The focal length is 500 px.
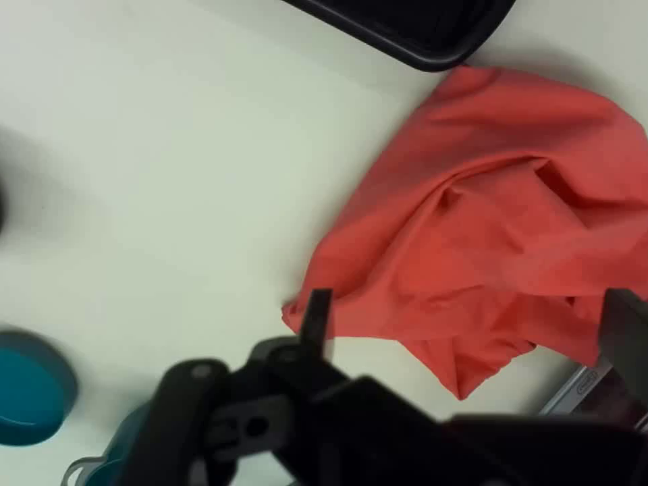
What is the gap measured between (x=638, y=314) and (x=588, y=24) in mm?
319

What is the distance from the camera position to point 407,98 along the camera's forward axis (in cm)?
38.8

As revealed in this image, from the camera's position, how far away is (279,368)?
0.112 m

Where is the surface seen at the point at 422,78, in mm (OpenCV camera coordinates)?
(77, -129, 383)

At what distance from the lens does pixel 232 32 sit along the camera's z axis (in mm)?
376

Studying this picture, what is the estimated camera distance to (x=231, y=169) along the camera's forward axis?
41.6cm

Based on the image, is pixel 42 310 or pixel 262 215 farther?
pixel 42 310

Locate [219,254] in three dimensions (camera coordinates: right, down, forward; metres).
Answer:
(-0.091, 0.010, 0.446)

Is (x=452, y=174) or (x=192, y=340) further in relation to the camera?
(x=192, y=340)

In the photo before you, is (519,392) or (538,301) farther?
(519,392)

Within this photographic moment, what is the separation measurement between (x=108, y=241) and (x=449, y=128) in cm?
30.2

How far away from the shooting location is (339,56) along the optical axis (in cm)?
37.9

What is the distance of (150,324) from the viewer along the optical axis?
1.565 ft

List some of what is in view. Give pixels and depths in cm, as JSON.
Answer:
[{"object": "cloth", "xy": [487, 229], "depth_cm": 31.5}]

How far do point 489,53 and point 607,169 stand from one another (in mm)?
126

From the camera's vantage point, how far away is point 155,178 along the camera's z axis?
422mm

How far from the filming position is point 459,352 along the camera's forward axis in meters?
0.450
